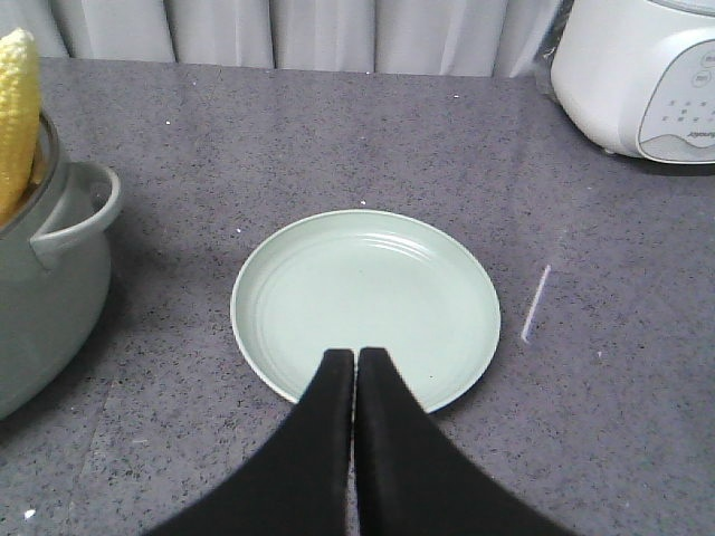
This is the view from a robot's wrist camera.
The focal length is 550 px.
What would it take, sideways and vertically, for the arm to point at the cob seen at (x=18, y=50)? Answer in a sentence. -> To line the gripper up with the cob seen at (x=18, y=50), it should move 16.2cm to the left and 6.5cm up.
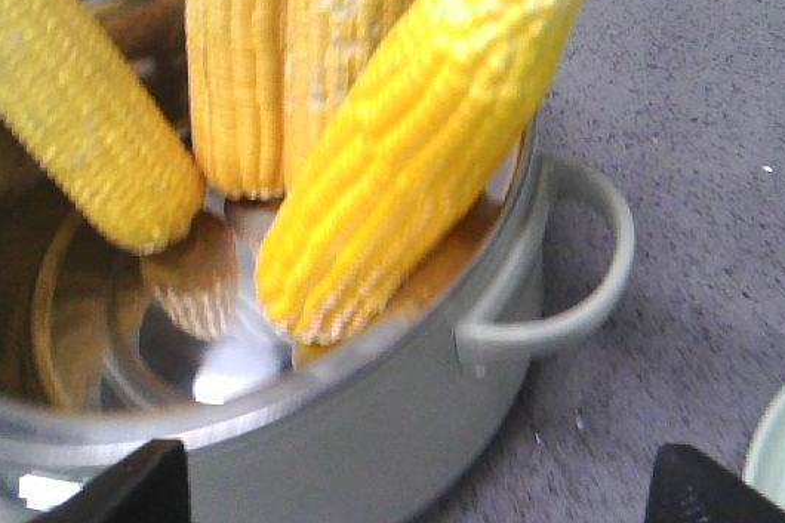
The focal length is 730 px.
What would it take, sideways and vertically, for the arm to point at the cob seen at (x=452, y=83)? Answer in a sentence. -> To line the gripper up with the cob seen at (x=452, y=83), it should move 0.7cm to the right and 6.0cm up.
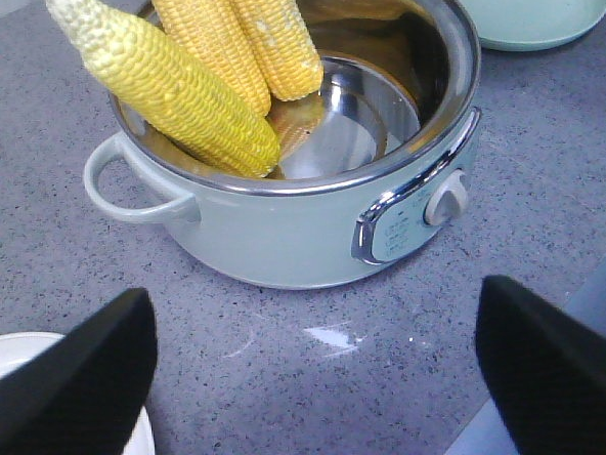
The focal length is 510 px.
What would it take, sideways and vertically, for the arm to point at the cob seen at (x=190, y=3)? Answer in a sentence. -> To line the gripper up with the cob seen at (x=190, y=3), it should move 7.8cm to the left and 6.2cm up.
